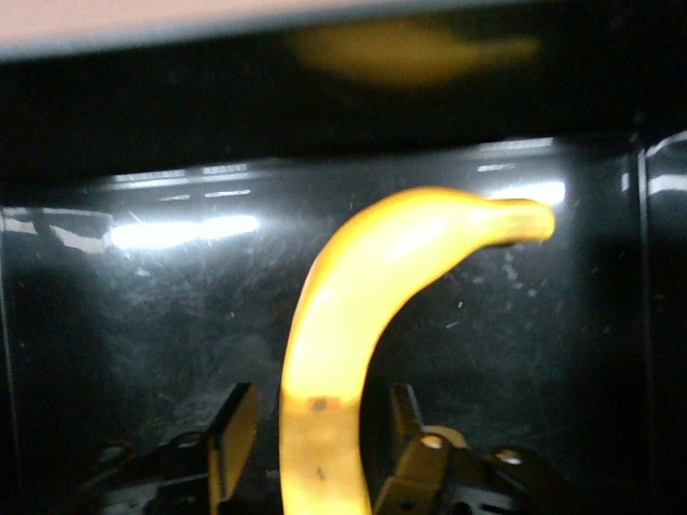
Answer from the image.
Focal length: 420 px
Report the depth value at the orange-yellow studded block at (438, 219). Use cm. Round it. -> I don't see any orange-yellow studded block in this image.
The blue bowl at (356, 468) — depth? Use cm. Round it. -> I don't see the blue bowl anywhere in the frame.
